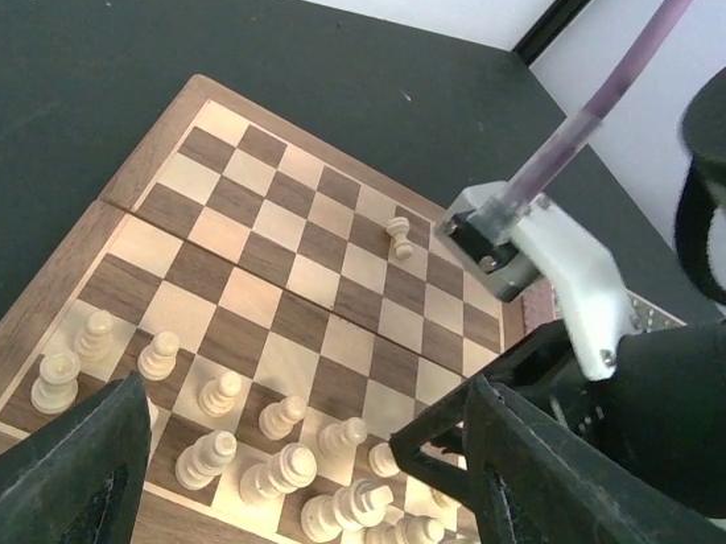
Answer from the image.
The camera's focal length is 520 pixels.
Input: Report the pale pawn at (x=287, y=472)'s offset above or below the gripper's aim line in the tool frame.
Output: In the end effector's frame, the vertical correction needed to align with the pale pawn at (x=287, y=472) is 90mm down.
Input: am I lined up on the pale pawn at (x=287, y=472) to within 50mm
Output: No
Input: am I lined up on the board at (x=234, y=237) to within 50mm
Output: No
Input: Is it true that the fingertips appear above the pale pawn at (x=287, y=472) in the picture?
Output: Yes.
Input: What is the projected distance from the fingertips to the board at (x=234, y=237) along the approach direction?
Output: The remaining forward travel before the fingers are even with the board at (x=234, y=237) is 194mm.
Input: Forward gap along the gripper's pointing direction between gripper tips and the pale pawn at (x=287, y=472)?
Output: Along the tool axis, the pale pawn at (x=287, y=472) sits beyond the tool tip by 60mm.
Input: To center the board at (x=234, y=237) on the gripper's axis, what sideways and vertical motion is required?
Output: The in-plane displacement from the gripper axis to the board at (x=234, y=237) amounts to 45mm left and 60mm down.
